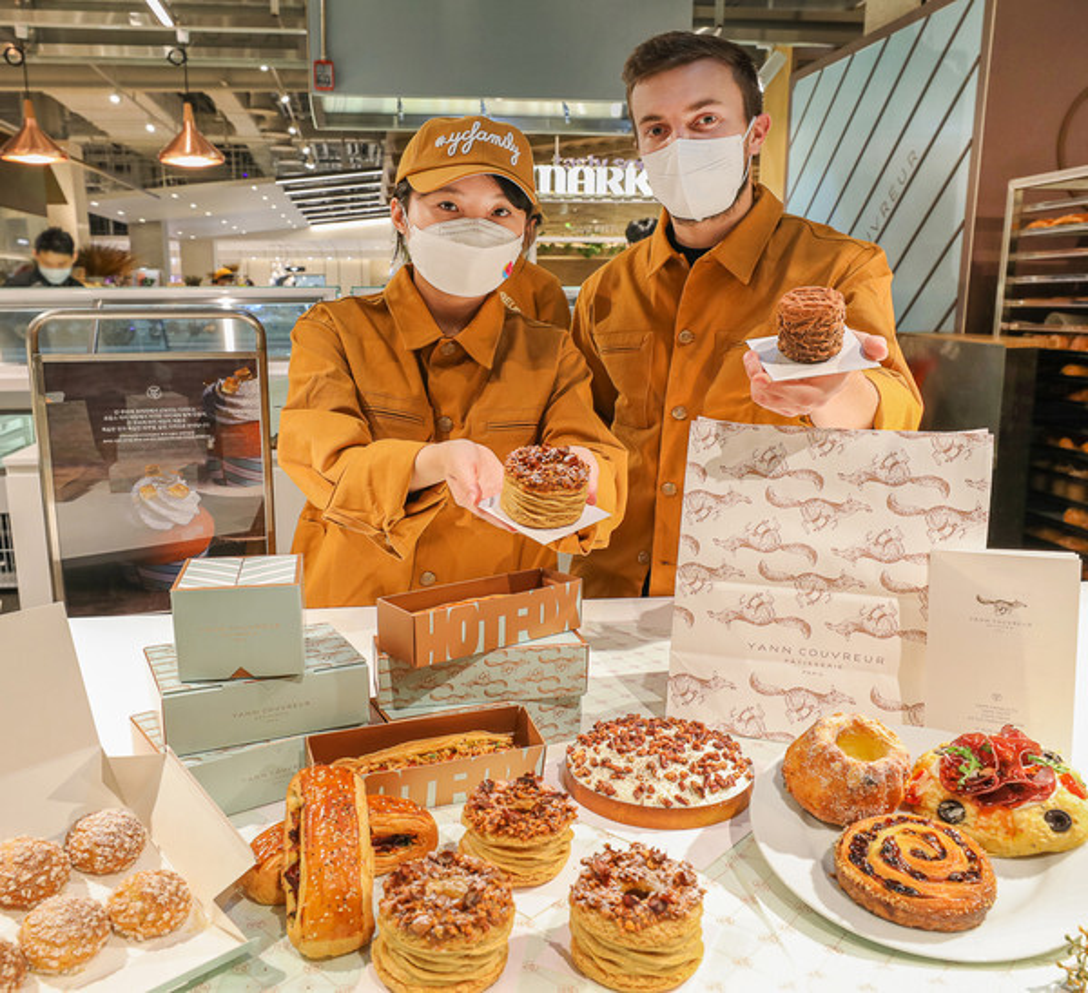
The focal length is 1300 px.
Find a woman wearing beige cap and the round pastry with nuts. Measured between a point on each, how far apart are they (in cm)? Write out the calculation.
Woman wearing beige cap: at (436, 386), depth ~ 164.7 cm
Round pastry with nuts: at (659, 772), depth ~ 119.1 cm
Offset across the image ~ 46.0 cm
Depth offset = 164.7 - 119.1 = 45.6 cm
Distance = sqrt(offset across the image**2 + depth offset**2) = sqrt(46.0**2 + 45.6**2) = 64.8 cm
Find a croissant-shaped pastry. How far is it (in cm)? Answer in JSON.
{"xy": [327, 863], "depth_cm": 100.9}
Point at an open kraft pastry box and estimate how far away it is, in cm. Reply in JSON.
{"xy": [432, 767], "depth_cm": 116.6}
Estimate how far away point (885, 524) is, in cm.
129.1
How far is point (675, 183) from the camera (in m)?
1.729
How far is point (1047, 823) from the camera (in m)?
1.101
